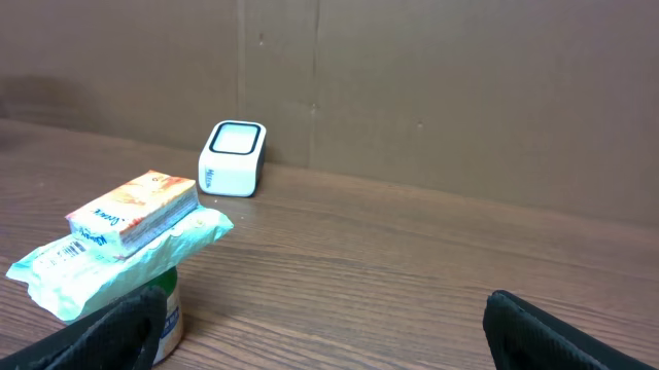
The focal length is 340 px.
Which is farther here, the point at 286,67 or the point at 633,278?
the point at 286,67

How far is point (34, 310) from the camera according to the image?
0.301 metres

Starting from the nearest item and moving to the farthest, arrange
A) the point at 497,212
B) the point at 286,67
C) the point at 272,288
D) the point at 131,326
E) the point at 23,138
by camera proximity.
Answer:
the point at 131,326 < the point at 272,288 < the point at 497,212 < the point at 286,67 < the point at 23,138

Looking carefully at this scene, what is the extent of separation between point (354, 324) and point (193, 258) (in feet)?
0.648

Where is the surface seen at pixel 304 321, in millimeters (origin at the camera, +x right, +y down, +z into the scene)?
(-21, 130, 315)

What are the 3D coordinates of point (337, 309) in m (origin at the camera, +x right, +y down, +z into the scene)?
(0.011, 0.125, 0.330)

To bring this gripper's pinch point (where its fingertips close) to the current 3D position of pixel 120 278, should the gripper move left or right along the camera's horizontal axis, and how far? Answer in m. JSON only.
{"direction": "left", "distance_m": 0.131}

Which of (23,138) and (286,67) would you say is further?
(23,138)

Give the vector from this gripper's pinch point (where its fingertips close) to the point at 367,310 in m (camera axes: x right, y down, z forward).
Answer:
(0.041, 0.092, 0.237)

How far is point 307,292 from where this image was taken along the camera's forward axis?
349 mm

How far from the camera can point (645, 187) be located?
0.524 metres

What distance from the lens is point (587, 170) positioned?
533 millimetres

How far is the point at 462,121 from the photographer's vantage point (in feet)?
1.807

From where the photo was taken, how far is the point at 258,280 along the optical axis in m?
0.359

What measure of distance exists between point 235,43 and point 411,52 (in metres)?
0.306

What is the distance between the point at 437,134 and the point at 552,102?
0.175 meters

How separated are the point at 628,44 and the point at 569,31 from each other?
3.08 inches

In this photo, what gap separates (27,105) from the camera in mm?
767

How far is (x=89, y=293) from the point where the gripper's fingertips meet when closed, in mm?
177

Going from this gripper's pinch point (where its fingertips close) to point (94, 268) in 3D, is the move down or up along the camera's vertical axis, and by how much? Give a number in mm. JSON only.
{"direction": "down", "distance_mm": 20}

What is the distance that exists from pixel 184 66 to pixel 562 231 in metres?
0.709

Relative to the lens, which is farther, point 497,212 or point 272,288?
point 497,212

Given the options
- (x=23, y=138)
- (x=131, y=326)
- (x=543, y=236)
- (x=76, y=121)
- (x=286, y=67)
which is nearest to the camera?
(x=131, y=326)

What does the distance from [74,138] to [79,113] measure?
0.074m

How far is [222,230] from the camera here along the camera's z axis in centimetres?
27.6

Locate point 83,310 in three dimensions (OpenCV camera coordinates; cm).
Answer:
(-14.1, 7.5, 19.3)

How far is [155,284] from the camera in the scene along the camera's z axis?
242 millimetres
